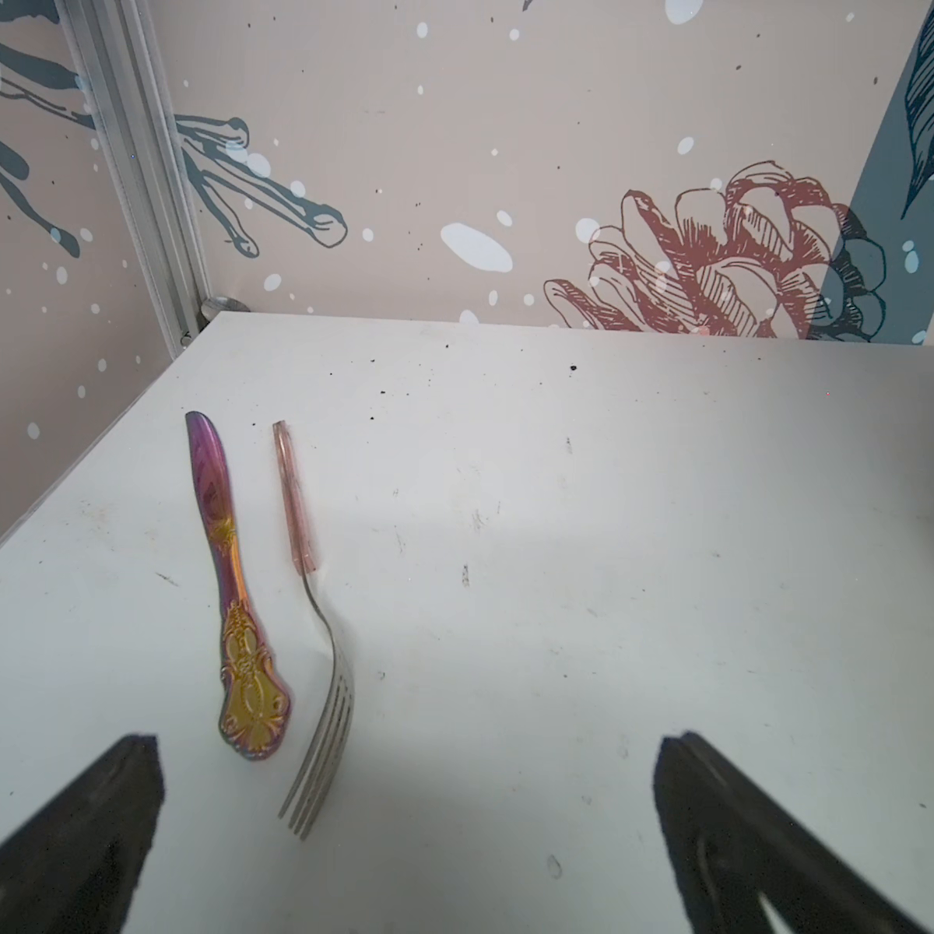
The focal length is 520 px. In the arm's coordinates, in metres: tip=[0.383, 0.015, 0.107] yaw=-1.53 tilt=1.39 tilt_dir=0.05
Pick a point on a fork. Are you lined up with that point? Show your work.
Fork: at (328, 744)
Spot straight below the gripper: (417, 923)
Offset right in the picture: about -0.033 m
Offset up in the picture: about 0.049 m
Picture right, in the arm's axes = (cos(yaw), sin(yaw)) = (cos(-1.53), sin(-1.53)) = (0.041, -0.999)
Picture up, in the arm's axes = (-sin(yaw), cos(yaw)) = (0.999, 0.041)
Move = offset right * picture right + offset up * picture up = -0.033 * (0.041, -0.999) + 0.049 * (0.999, 0.041) = (0.048, 0.035) m
Goal = tip + move = (0.383, 0.015) + (0.048, 0.035) = (0.431, 0.050) m
Distance to move = sqrt(0.048^2 + 0.035^2) = 0.059 m
Lined up (within 0.02 m)? 0.059 >= 0.02, so no
